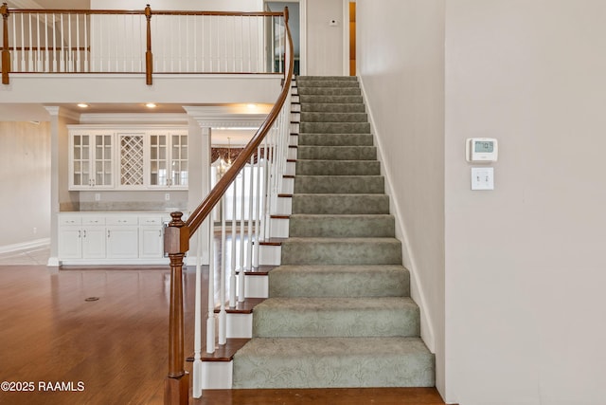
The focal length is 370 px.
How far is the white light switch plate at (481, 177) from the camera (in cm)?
195.5
